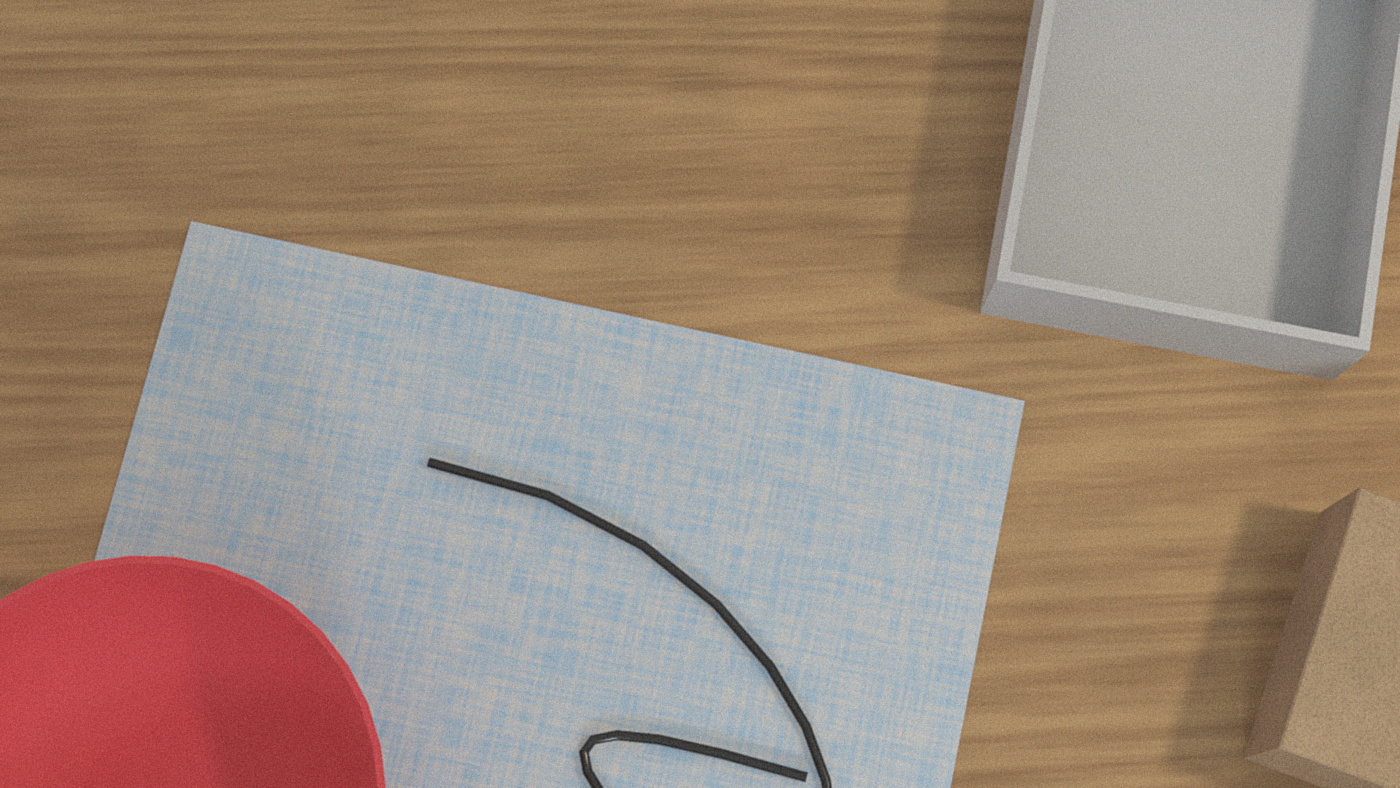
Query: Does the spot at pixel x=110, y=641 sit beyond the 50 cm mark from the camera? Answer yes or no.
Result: Yes.
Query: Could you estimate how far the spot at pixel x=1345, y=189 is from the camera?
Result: ~95.8 cm.
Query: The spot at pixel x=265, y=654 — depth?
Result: ~88.4 cm.
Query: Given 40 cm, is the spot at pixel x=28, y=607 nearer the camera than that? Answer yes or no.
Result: No.
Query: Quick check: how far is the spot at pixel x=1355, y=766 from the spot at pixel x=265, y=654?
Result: ~42.2 cm.
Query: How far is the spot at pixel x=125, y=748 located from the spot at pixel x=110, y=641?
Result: ~4.6 cm.
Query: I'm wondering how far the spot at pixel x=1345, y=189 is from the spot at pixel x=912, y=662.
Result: ~27.6 cm.
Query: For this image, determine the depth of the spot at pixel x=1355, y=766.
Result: ~84.9 cm.
